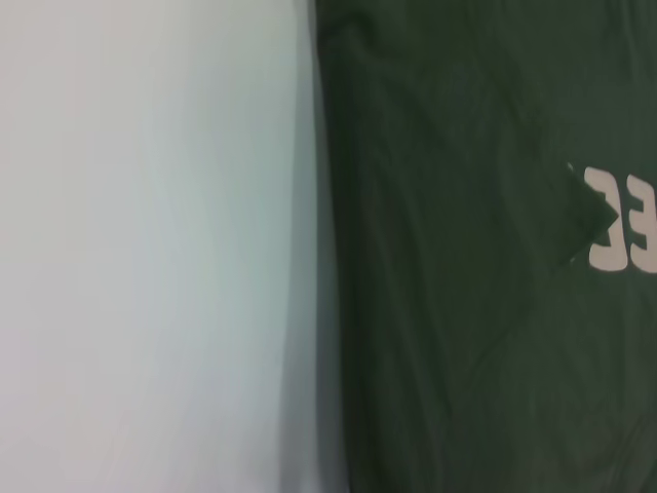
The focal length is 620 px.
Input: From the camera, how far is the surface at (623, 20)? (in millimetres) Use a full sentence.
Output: The distance from the camera to the surface at (623, 20) is 383 mm.
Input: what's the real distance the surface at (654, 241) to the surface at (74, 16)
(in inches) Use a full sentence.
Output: The estimated distance from the surface at (74, 16) to the surface at (654, 241) is 12.6 in.
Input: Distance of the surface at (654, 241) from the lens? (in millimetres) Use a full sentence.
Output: The surface at (654, 241) is at a depth of 359 mm.
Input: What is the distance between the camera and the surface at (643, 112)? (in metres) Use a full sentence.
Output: In camera coordinates, the surface at (643, 112) has a depth of 0.379 m.
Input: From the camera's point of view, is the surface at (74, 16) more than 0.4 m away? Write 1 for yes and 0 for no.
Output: 0
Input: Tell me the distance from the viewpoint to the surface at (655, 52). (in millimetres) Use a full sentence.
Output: The camera sees the surface at (655, 52) at a depth of 403 mm.
